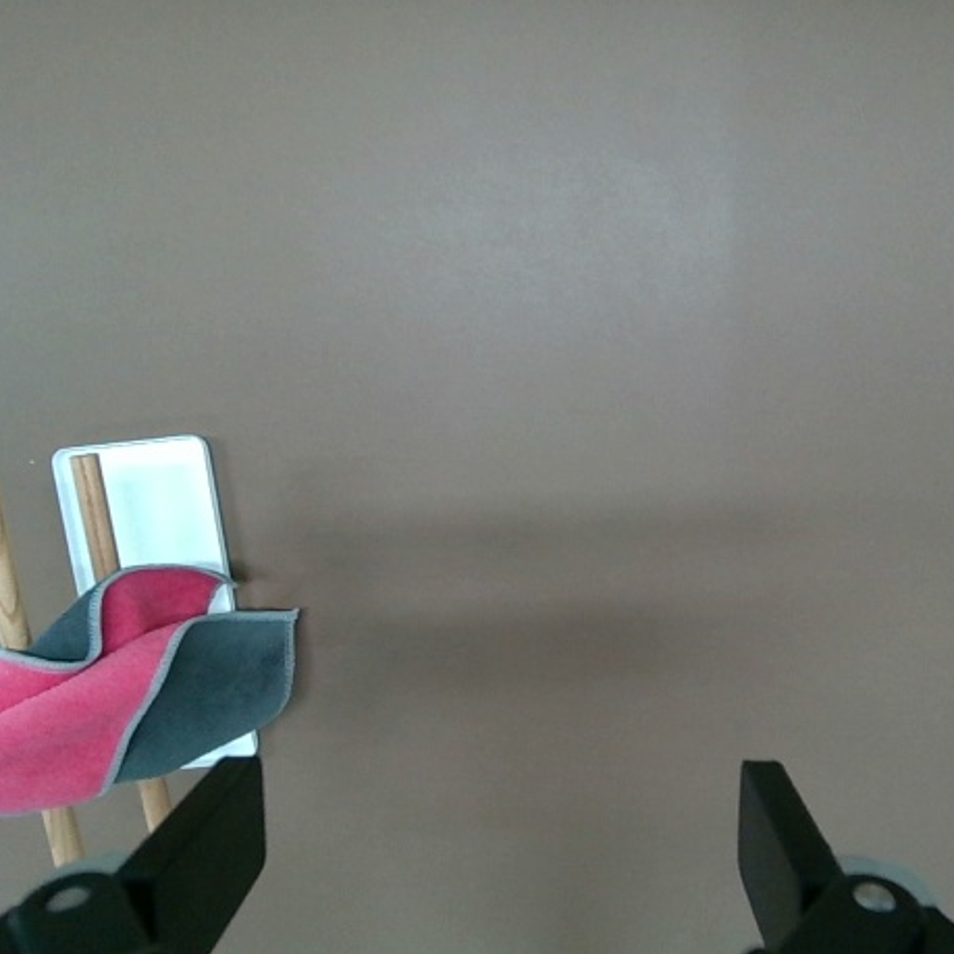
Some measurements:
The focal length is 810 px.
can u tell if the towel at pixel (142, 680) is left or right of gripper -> left
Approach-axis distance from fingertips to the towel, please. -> 28.7 cm
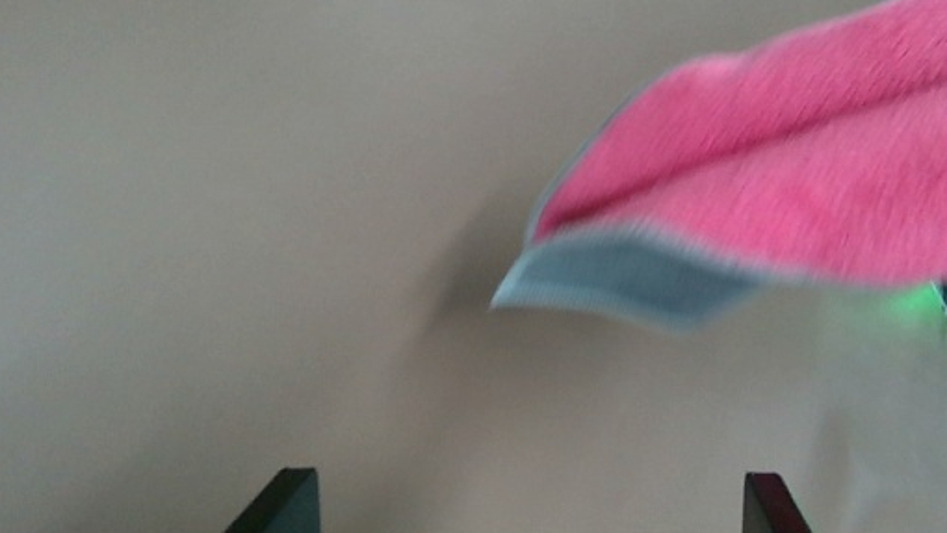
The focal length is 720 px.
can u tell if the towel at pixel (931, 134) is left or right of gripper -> right
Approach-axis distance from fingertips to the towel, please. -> 7.1 cm
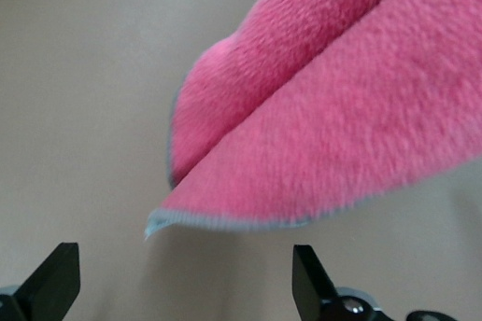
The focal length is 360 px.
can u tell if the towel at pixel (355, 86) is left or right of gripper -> right
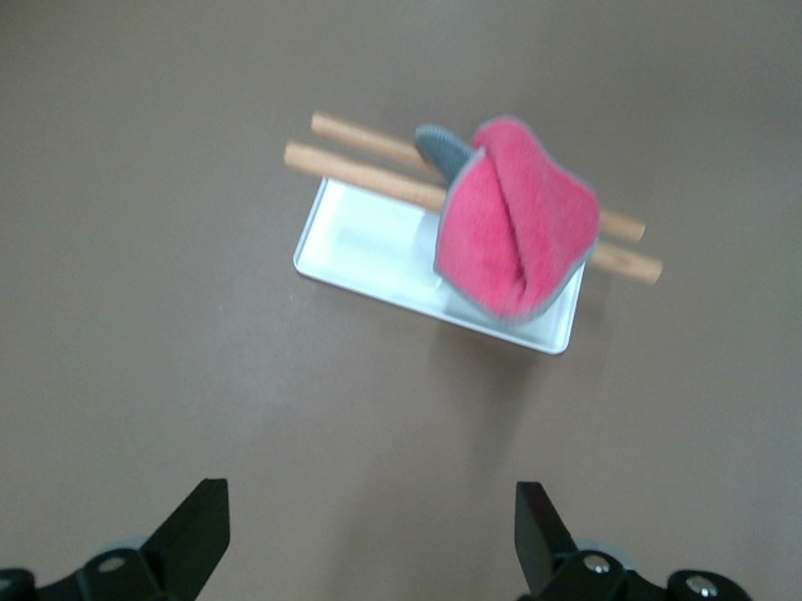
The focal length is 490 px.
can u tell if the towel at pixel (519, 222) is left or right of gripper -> right
